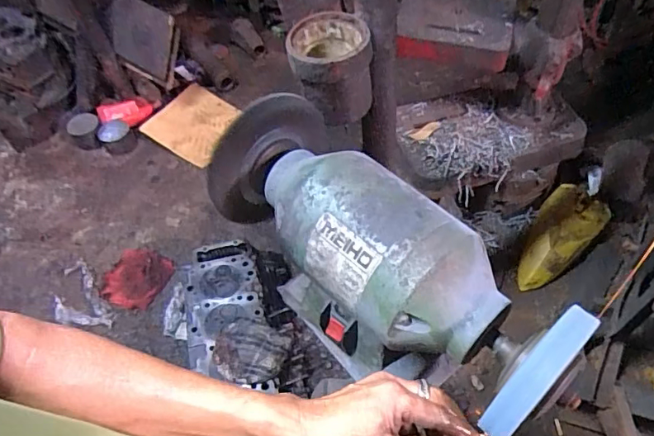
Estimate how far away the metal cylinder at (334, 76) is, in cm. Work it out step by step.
Edges: (334, 11), (334, 127)
Real size: about 15.9 cm
Apparent size = 127 - 11 = 116 px
Focal length: about 510 px
Depth = focal length * real size / apparent size = 510 * 15.9 / 116 = 69.9 cm
